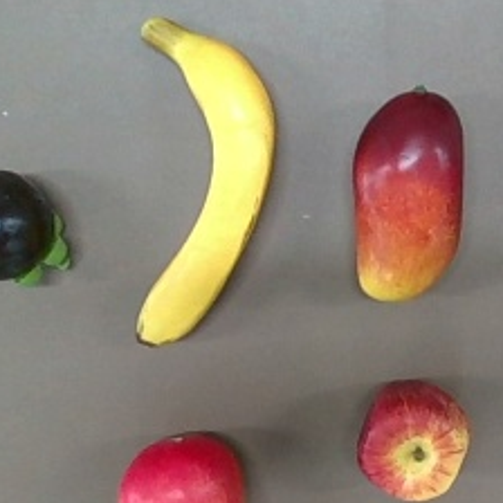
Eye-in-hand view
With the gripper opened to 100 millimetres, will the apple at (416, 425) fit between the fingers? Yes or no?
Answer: yes
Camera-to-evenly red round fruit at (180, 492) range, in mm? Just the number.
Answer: 515
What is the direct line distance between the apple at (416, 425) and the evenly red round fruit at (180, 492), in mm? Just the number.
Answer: 145
